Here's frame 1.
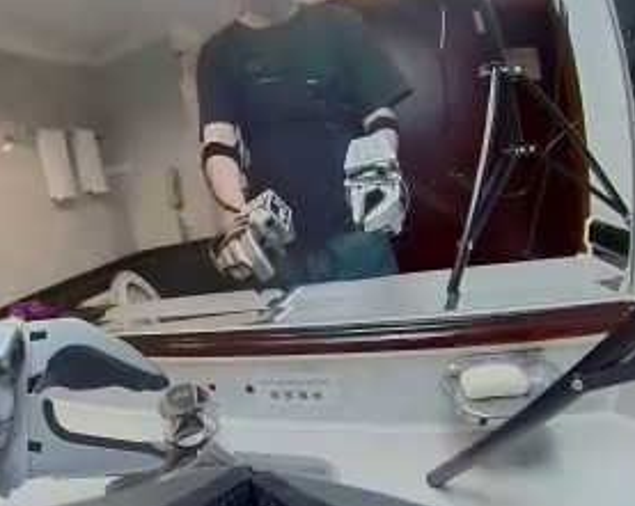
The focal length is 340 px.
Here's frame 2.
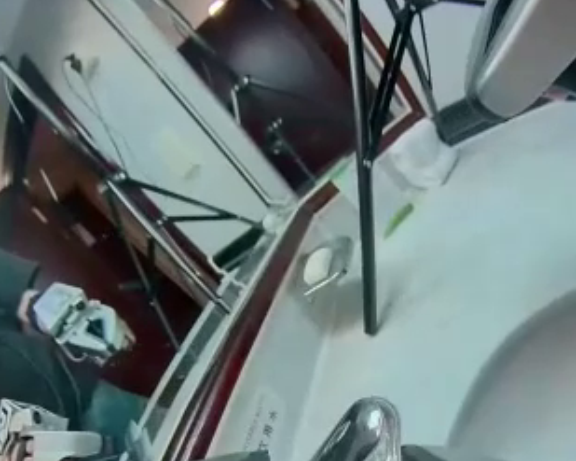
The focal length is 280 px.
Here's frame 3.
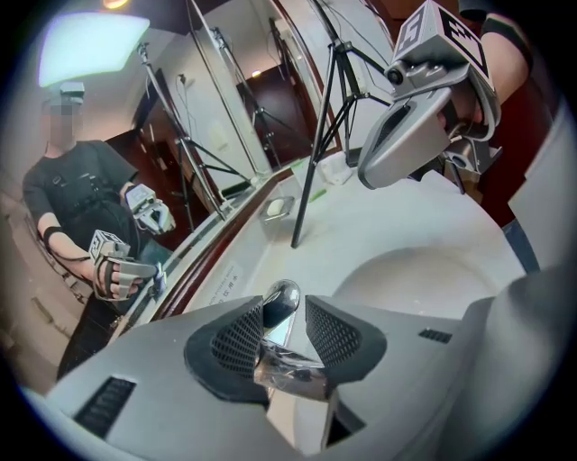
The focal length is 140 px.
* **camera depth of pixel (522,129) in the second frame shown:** 0.49 m
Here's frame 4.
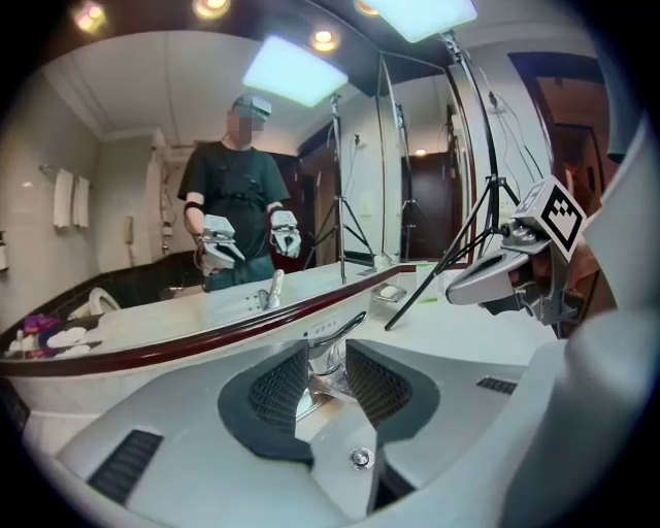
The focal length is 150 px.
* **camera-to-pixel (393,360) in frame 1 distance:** 0.35 m
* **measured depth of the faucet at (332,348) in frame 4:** 0.22 m
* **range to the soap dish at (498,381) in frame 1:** 0.28 m
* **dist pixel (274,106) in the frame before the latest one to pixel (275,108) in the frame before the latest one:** 0.01 m
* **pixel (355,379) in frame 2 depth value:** 0.27 m
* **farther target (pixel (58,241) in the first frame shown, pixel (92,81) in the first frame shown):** pixel (92,81) in the first frame shown
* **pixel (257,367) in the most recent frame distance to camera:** 0.07 m
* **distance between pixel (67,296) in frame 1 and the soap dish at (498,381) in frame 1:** 1.77 m
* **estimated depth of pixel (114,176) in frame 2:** 0.59 m
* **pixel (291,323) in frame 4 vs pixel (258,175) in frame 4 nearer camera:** pixel (291,323) in frame 4
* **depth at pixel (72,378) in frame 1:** 0.20 m
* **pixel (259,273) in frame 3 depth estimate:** 0.30 m
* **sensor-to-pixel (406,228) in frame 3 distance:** 0.25 m
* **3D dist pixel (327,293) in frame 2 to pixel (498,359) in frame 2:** 0.26 m
